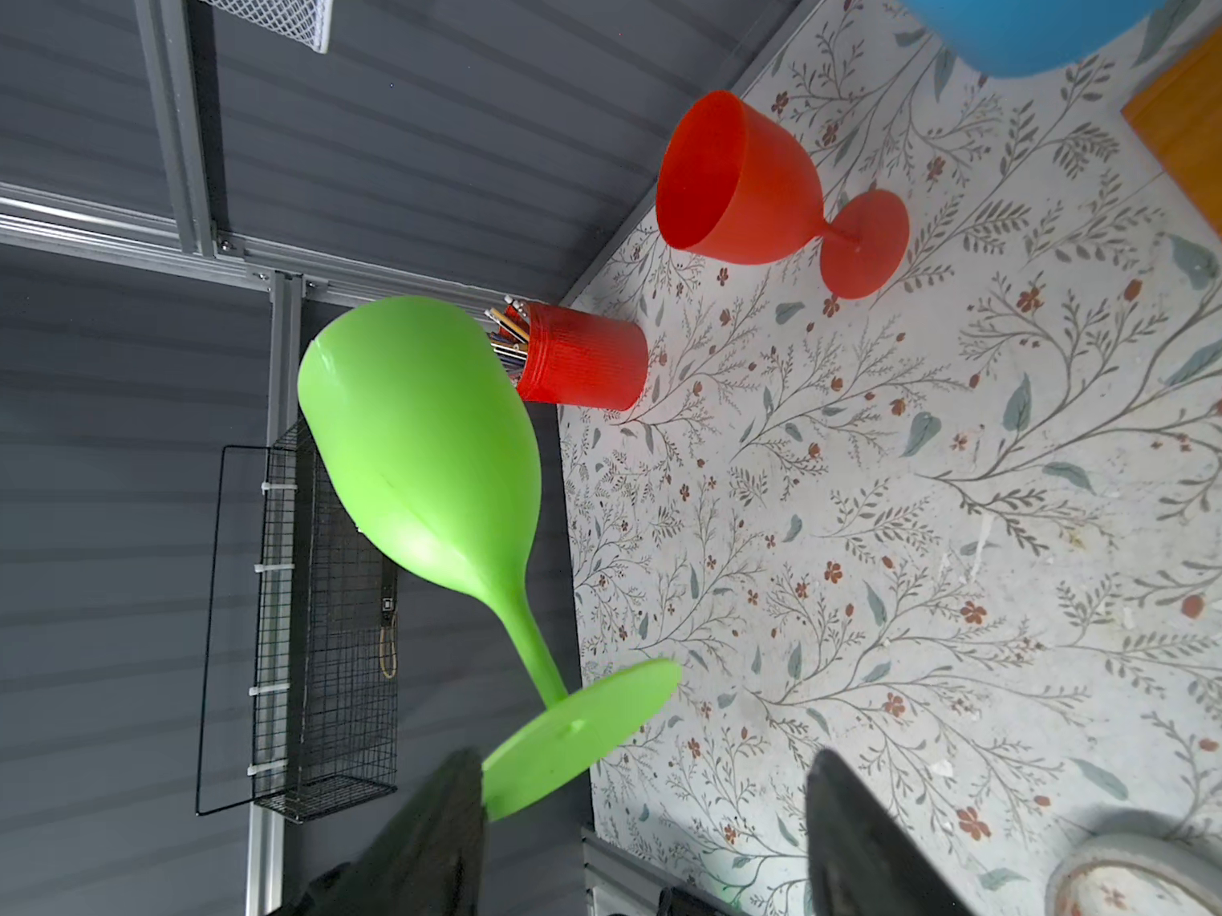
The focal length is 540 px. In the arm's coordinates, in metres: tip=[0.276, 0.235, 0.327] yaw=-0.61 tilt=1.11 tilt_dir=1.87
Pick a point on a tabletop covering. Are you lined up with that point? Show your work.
Tabletop covering: pixel (1016, 526)
Where the gripper would land, going straight down: (1177, 620)
Gap right in the picture ~ -0.066 m
Gap up in the picture ~ 0.044 m
Picture right, in the arm's axes = (cos(yaw), sin(yaw)) = (cos(-0.61), sin(-0.61)) = (0.820, -0.573)
Picture up, in the arm's axes = (-sin(yaw), cos(yaw)) = (0.573, 0.820)
Move = gap right * picture right + gap up * picture up = -0.066 * (0.820, -0.573) + 0.044 * (0.573, 0.820) = (-0.029, 0.074) m
Target = tip + move = (0.276, 0.235) + (-0.029, 0.074) = (0.247, 0.309) m
Length of the move = sqrt((-0.029)**2 + 0.074**2) = 0.079 m
Lined up (within 0.02 m)? 0.079 >= 0.02, so no
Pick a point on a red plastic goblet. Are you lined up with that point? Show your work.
Red plastic goblet: pixel (737, 195)
Where the gripper would land, going straight down: (1177, 620)
Gap right in the picture ~ -0.120 m
Gap up in the picture ~ 0.213 m
Picture right, in the arm's axes = (cos(yaw), sin(yaw)) = (cos(-0.61), sin(-0.61)) = (0.820, -0.573)
Picture up, in the arm's axes = (-sin(yaw), cos(yaw)) = (0.573, 0.820)
Move = gap right * picture right + gap up * picture up = -0.120 * (0.820, -0.573) + 0.213 * (0.573, 0.820) = (0.024, 0.243) m
Target = tip + move = (0.276, 0.235) + (0.024, 0.243) = (0.300, 0.478) m
Length of the move = sqrt(0.024**2 + 0.243**2) = 0.244 m
Lined up (within 0.02 m)? 0.244 >= 0.02, so no
